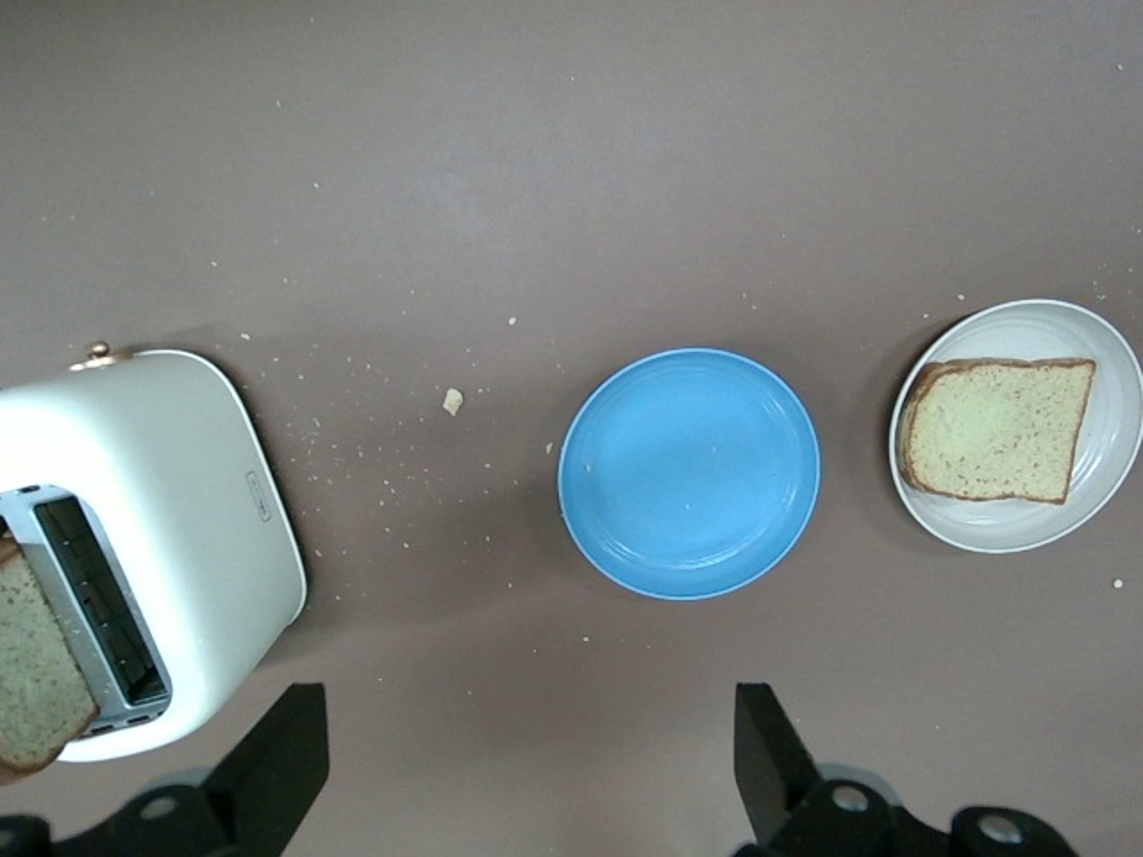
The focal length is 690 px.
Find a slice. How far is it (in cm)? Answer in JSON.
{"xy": [990, 427], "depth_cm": 53.2}
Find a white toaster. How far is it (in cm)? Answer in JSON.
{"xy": [145, 516], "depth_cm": 37.7}
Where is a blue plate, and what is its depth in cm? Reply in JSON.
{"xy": [688, 459], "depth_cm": 53.7}
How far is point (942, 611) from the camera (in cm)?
58.2
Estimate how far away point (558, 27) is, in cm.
46.5
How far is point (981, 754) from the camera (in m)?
0.618
